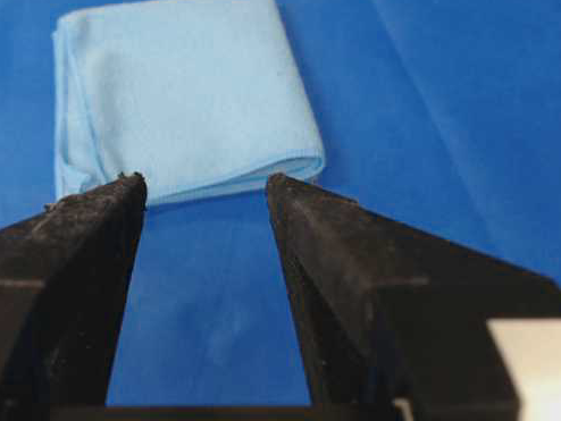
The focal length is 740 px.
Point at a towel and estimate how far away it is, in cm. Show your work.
Pixel: (179, 89)
Endpoints: (55, 115), (301, 82)
Size in the image = sqrt((301 - 55)^2 + (115 - 82)^2) = 248 px
True size: about 14.8 cm
Depth = focal length * true size / size in the image = 740 * 14.8 / 248 = 44.2 cm
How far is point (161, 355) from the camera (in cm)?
36.3
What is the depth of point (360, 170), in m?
0.421
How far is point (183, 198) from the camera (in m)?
0.406
